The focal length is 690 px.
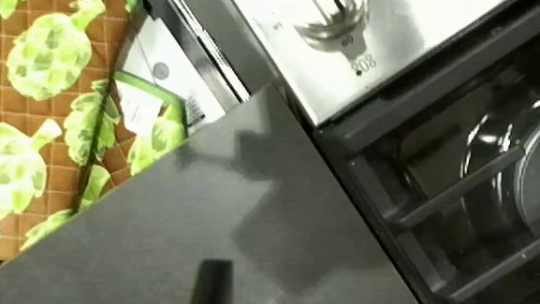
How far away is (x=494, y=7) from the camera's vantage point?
407mm

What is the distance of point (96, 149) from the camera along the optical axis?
0.615 m

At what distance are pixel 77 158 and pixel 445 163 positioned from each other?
1.031 feet

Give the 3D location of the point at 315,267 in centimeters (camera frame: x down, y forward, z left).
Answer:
(8.5, 50.1, -3.4)

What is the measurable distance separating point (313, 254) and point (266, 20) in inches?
6.77

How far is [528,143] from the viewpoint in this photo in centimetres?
42.8

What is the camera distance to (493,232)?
0.454m

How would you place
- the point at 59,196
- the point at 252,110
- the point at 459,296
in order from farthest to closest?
the point at 59,196 > the point at 252,110 > the point at 459,296

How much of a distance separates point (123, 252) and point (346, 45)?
0.734ft

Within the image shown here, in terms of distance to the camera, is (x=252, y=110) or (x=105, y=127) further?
(x=105, y=127)

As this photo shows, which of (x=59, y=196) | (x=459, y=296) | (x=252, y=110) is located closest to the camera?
(x=459, y=296)

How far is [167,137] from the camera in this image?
23.87 inches

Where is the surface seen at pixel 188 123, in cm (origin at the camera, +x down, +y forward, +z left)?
(-2.4, 61.7, 7.2)

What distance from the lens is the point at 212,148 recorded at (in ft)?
1.637

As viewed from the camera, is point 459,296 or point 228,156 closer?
point 459,296

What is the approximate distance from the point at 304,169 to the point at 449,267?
12.7 cm

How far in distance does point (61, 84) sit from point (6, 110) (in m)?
0.054

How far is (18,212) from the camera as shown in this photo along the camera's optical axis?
23.32 inches

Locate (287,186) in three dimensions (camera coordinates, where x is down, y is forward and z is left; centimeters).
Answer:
(2.6, 49.8, -1.3)

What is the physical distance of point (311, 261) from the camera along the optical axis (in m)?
0.501

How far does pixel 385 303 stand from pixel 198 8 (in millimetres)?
295

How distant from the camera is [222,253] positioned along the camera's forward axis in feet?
1.656
